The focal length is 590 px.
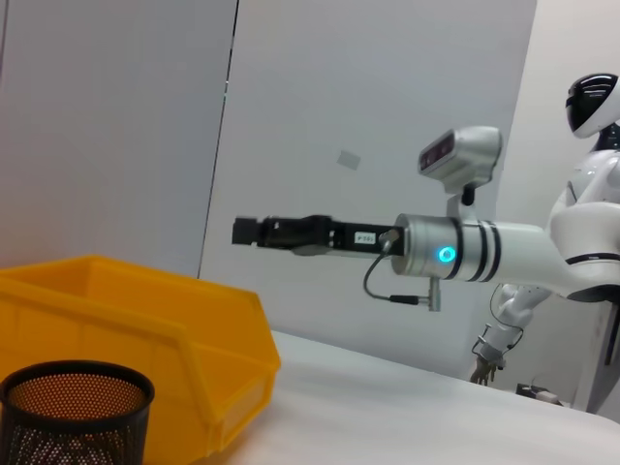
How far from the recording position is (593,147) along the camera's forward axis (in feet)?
6.625

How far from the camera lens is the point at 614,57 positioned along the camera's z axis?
2.324 meters

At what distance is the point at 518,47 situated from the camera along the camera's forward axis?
30.23 inches

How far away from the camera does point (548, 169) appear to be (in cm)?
242.9

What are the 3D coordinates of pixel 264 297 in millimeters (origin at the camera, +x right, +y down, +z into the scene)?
(-57, 94, 880)

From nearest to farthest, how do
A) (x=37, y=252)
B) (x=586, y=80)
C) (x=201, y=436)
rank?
(x=201, y=436) < (x=37, y=252) < (x=586, y=80)

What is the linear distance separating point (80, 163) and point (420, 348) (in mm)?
507

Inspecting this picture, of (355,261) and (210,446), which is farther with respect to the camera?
(355,261)

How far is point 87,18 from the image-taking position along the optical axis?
569mm

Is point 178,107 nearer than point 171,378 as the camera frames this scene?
No

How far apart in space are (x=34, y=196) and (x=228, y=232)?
1.191ft

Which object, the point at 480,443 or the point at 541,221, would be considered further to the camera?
the point at 541,221

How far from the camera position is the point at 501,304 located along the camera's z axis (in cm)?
200.6

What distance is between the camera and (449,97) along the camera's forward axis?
0.792m

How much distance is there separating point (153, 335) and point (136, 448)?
0.112 meters

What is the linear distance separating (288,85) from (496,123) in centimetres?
29.0

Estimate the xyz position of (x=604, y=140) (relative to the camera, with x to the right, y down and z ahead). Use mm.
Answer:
(997, -312, 1971)

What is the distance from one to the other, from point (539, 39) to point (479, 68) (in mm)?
1850

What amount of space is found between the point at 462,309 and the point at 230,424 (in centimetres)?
44.4

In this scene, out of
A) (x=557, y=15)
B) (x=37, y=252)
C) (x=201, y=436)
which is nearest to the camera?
(x=201, y=436)

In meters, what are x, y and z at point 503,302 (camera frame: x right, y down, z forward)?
(0.679, 0.230, 2.018)

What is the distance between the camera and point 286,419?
1.895ft

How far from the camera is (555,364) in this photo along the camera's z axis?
241.9 cm
